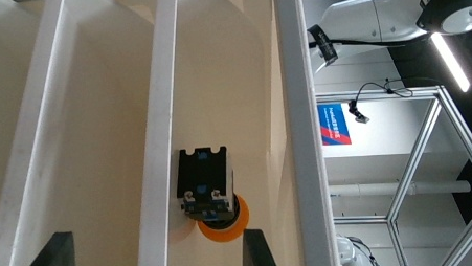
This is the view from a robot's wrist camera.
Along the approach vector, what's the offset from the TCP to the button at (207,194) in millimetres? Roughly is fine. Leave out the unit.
69
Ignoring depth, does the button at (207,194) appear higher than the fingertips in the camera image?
yes
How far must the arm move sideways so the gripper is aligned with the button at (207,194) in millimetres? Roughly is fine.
23 right
